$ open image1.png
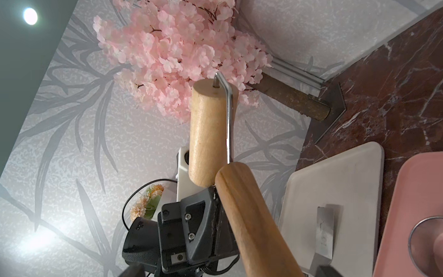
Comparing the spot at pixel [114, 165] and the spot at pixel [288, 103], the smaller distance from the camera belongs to the spot at pixel [288, 103].
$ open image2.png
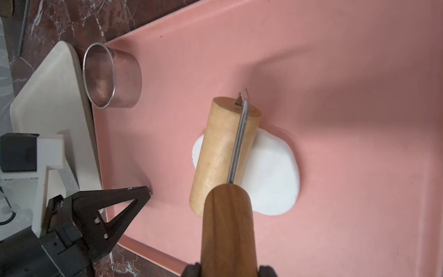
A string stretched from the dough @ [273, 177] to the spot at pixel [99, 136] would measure 0.274m.
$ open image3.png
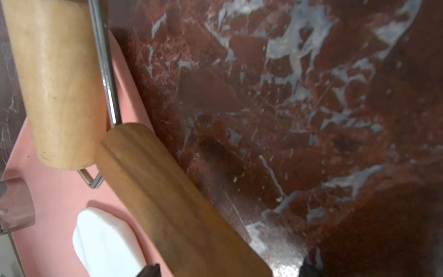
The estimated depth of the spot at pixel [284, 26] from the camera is 0.087m.
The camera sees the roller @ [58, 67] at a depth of 0.103m.
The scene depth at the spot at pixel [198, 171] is 0.122m.
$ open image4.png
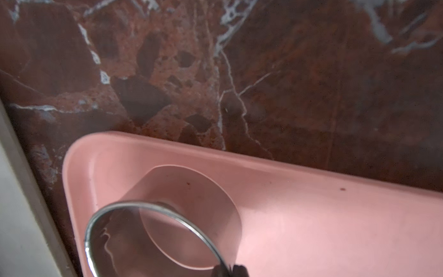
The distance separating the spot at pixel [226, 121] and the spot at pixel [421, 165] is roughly 0.086m.
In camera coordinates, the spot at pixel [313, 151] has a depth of 0.098m.
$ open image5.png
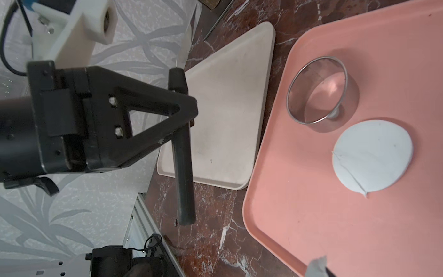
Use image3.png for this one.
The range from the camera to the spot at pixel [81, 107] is 0.115m.
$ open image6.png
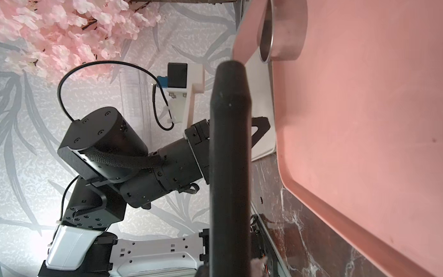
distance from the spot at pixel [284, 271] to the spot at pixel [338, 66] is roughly 0.336m
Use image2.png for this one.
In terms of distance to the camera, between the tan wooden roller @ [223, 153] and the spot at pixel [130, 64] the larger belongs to the spot at pixel [130, 64].
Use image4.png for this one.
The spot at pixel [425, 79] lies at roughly 0.080m from the camera.
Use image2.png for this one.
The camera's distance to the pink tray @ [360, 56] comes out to 0.143m.
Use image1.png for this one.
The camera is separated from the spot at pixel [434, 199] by 0.289m.
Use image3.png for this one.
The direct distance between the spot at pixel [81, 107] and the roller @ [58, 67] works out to 0.020m.
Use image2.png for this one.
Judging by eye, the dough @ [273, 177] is 0.180m from the camera.
